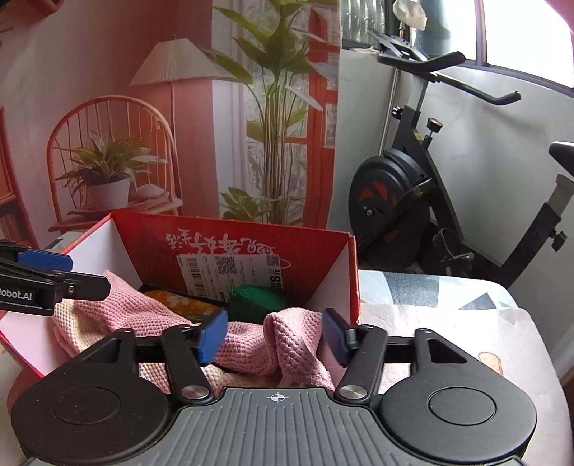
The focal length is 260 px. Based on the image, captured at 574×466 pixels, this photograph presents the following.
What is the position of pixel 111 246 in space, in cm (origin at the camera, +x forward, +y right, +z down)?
(30.2, -23.2, 1.4)

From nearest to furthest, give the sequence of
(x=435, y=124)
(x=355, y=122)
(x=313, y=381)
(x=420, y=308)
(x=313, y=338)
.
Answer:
(x=313, y=381)
(x=313, y=338)
(x=420, y=308)
(x=435, y=124)
(x=355, y=122)

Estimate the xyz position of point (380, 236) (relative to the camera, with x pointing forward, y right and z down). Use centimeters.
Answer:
(107.2, 39.0, 1.3)

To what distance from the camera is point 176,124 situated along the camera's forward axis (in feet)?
2.145

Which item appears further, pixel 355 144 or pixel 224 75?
pixel 355 144

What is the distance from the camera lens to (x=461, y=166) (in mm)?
927

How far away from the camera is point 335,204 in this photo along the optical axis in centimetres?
131.7

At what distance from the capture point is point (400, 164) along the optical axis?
0.908 meters

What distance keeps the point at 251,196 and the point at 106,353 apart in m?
0.785

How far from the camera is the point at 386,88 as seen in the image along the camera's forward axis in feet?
3.734

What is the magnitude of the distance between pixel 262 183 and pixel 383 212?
1.669 ft

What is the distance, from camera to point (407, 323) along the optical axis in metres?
0.324

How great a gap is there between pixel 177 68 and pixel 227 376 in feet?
2.364

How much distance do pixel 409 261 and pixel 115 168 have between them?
105.2cm

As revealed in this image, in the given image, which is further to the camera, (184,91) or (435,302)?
(184,91)

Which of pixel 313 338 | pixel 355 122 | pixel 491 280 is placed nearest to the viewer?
pixel 313 338

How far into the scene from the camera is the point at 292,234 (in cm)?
27.4

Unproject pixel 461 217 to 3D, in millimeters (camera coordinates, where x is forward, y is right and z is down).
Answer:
(962, 741, -77)

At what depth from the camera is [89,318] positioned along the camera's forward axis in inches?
8.15

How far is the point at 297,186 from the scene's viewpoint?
2.855ft

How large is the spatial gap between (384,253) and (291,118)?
0.661m

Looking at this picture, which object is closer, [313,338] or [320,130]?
[313,338]
